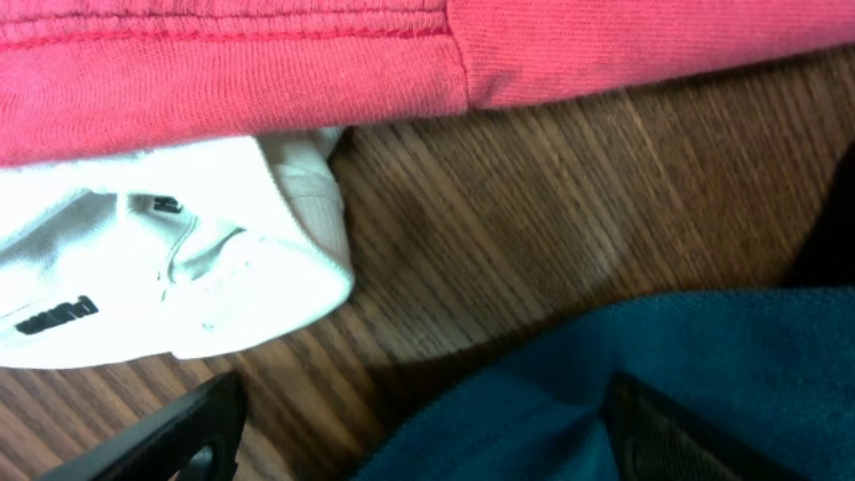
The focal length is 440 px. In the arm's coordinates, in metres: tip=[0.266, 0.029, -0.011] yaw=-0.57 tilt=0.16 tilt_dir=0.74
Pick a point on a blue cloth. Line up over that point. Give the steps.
Blue cloth: at (743, 353)
Spot straight below the gripper: (422, 386)
Error right in the picture: about 0.068 m
Error up in the picture: about 0.011 m
Picture right, in the arm's axes = (cos(yaw), sin(yaw)) = (cos(-0.57), sin(-0.57)) = (0.842, -0.540)
Picture up, in the arm's axes = (-sin(yaw), cos(yaw)) = (0.540, 0.842)
Move = error right * picture right + error up * picture up = 0.068 * (0.842, -0.540) + 0.011 * (0.540, 0.842) = (0.063, -0.027) m
Goal = tip + move = (0.266, 0.029) + (0.063, -0.027) = (0.329, 0.002) m
Length of the move = sqrt(0.063^2 + (-0.027)^2) = 0.069 m
Lined up before moving (within 0.02 m)? 0.069 >= 0.02, so no
